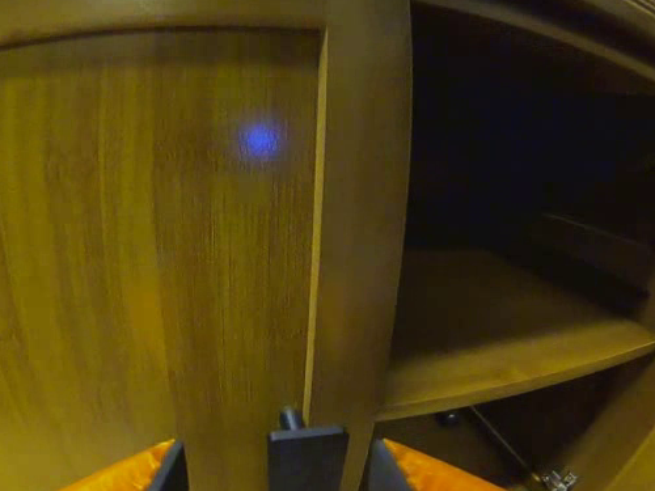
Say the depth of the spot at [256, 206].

Estimated at 14.4 centimeters.

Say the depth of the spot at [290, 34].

Estimated at 12.7 centimeters.

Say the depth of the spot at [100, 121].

Estimated at 11.9 centimeters.

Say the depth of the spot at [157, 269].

Estimated at 14.0 centimeters.

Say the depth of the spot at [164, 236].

Estimated at 13.8 centimeters.

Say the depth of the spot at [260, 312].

Estimated at 15.7 centimeters.

